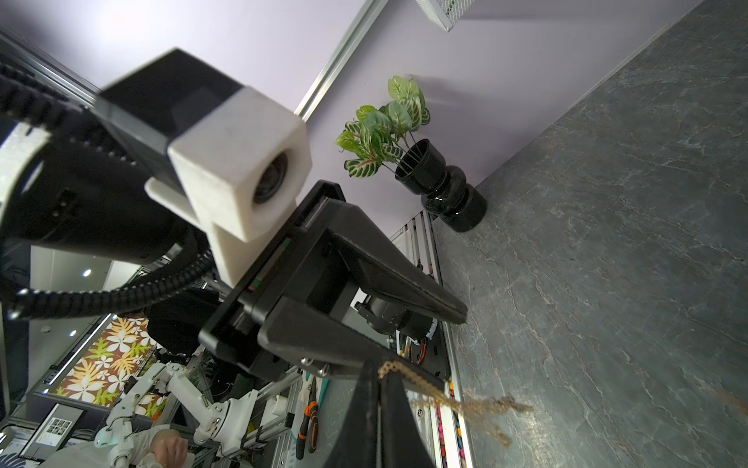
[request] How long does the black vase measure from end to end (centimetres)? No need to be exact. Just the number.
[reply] 20
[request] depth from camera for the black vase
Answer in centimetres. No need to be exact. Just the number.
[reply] 50
